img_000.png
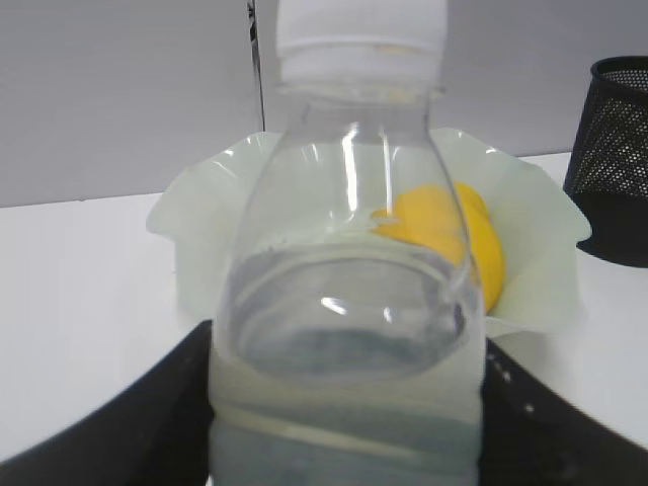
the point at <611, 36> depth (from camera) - 37.8 centimetres.
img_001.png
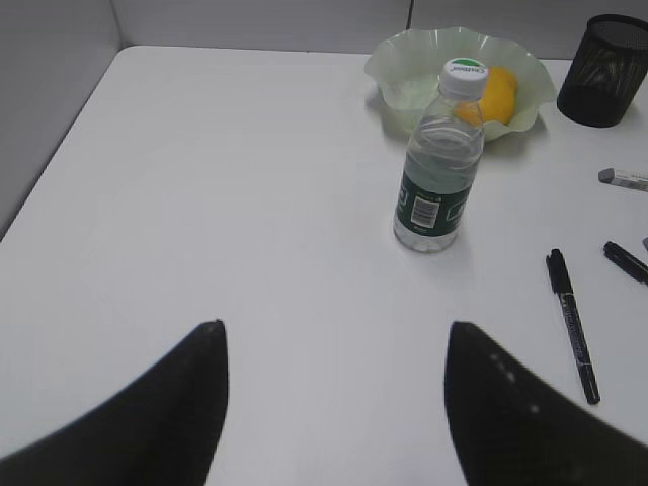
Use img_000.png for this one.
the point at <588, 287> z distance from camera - 27.6 centimetres.
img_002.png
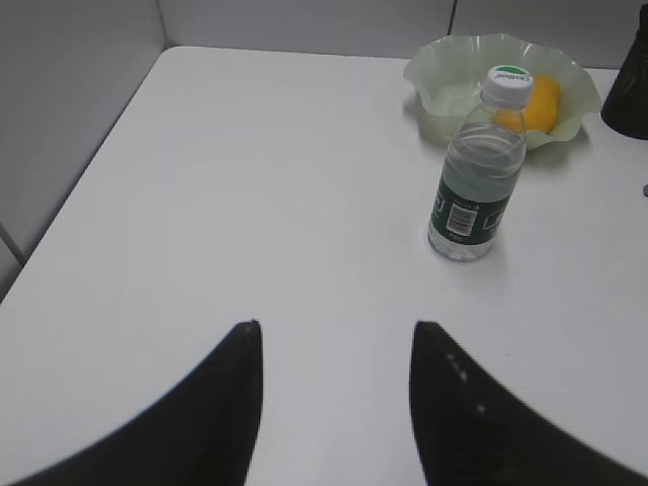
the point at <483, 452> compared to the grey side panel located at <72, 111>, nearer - The point at <483, 452>.
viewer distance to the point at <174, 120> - 59.3 centimetres.
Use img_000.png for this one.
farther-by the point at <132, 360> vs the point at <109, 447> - 16.9 centimetres.
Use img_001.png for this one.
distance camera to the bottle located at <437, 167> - 38.6 centimetres.
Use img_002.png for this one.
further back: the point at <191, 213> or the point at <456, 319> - The point at <191, 213>.
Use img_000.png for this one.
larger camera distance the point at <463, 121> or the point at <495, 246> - The point at <463, 121>.
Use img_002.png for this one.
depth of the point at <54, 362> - 38.0 centimetres.
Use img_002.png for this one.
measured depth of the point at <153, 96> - 62.6 centimetres.
